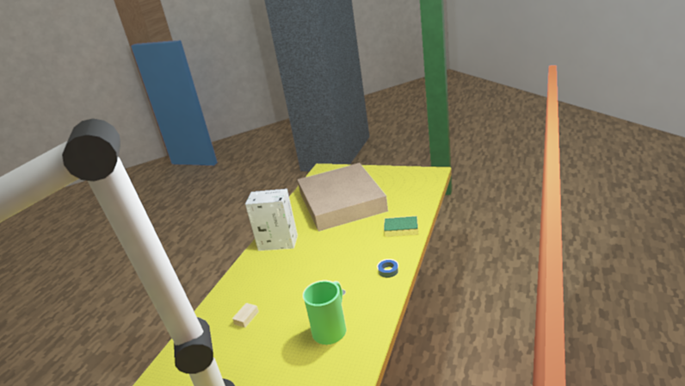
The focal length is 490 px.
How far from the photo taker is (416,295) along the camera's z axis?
229.3 cm

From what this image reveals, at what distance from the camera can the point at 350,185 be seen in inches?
61.92

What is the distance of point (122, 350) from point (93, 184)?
184.8cm

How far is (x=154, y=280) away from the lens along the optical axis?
2.584 feet

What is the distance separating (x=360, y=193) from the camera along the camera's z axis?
152.1 cm

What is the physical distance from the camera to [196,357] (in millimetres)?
866

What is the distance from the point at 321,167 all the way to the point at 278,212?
523 mm

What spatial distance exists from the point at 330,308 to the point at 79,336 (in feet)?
6.22

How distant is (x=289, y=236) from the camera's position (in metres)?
1.40

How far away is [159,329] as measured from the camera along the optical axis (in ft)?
7.71

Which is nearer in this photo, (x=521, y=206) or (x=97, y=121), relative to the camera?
(x=97, y=121)

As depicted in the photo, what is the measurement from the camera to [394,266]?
125.0 centimetres

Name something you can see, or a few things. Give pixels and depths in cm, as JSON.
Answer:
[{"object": "box", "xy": [272, 220], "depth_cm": 137.3}, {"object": "block", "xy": [245, 315], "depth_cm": 117.3}]

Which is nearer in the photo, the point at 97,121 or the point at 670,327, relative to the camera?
the point at 97,121

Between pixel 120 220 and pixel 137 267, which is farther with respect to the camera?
pixel 137 267

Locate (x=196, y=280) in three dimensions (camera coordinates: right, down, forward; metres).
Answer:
(-0.782, 0.468, 2.643)

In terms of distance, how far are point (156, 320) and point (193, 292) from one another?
22.9cm

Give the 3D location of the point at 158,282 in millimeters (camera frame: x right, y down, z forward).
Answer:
(-295, 143, 791)
